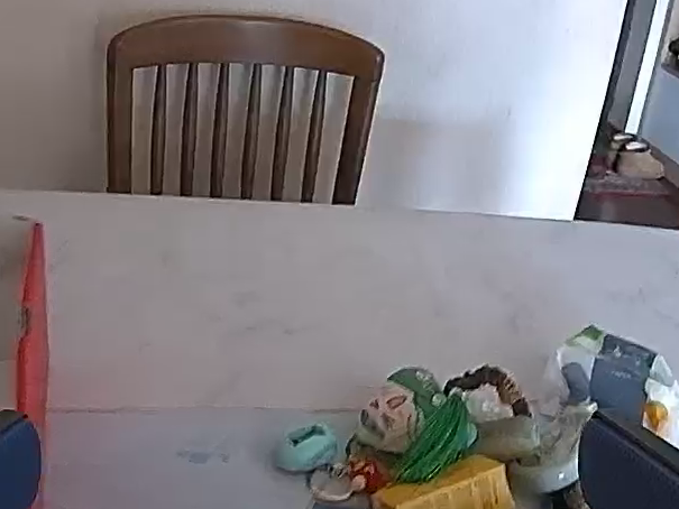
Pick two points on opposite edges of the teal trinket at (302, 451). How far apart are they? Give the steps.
Physical size ≈ 4.2 cm
Opposite edges: (274, 464), (337, 435)
Size in the image = √((337 - 274)² + (464 - 435)²) = 69 px
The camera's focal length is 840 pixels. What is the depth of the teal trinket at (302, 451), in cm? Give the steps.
Depth = focal length × physical size / size in the image = 840 × 4.2 / 69 = 51.1 cm
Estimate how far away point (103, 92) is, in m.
1.386
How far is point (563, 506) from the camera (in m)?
0.483
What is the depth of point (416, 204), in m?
1.626
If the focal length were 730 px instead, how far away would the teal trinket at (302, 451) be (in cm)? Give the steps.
Depth = focal length × physical size / size in the image = 730 × 4.2 / 69 = 44.4 cm
